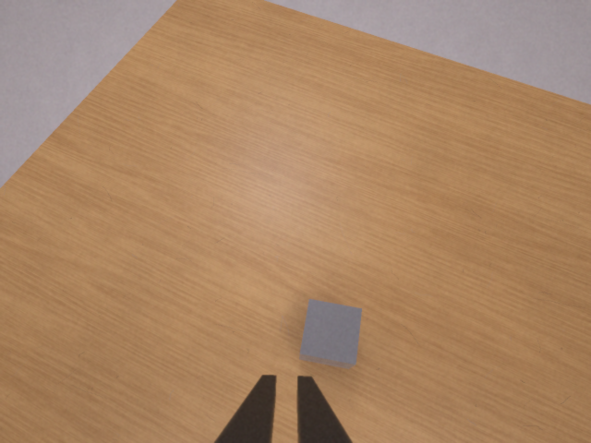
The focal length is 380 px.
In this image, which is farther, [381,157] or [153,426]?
[381,157]

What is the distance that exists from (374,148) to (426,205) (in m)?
0.06

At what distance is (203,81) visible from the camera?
1.041 ft

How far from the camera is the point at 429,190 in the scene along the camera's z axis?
27.3 cm

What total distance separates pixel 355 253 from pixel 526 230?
0.392ft

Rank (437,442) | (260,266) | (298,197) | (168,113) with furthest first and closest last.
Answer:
1. (168,113)
2. (298,197)
3. (260,266)
4. (437,442)

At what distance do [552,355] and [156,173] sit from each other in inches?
11.19

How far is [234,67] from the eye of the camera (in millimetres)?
324

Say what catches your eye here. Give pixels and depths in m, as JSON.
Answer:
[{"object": "cube", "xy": [331, 334], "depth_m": 0.201}]

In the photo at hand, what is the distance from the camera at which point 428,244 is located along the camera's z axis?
0.26 metres

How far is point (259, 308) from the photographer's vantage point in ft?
0.78

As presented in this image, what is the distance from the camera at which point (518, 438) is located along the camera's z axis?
206 millimetres

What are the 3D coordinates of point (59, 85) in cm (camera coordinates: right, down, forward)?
(-86.2, -49.8, 138.5)

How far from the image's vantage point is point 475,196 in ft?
0.89

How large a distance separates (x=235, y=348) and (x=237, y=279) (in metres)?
0.04

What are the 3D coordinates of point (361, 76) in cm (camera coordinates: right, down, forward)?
(5.6, -12.3, 32.1)

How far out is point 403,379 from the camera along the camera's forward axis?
0.718ft

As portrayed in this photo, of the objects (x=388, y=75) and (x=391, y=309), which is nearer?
(x=391, y=309)
